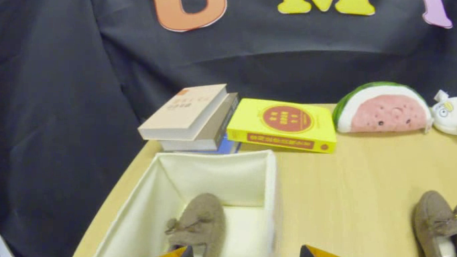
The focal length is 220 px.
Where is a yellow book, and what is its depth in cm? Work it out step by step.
Location: (274, 123)
Endpoints: (232, 117), (334, 131)
Apparent size = √((334 − 232)² + (131 − 117)²) = 103 px
Real size ≈ 25.8 cm
Depth = focal length × real size / apparent size = 220 × 25.8 / 103 = 55.1 cm
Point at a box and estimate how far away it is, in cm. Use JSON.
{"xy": [184, 175], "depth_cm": 33.8}
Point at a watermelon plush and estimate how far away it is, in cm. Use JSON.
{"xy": [381, 106], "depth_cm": 46.9}
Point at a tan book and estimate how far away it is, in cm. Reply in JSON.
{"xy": [179, 120], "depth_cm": 50.3}
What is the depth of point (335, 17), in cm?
56.8
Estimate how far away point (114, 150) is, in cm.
87.2
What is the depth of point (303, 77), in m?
0.747
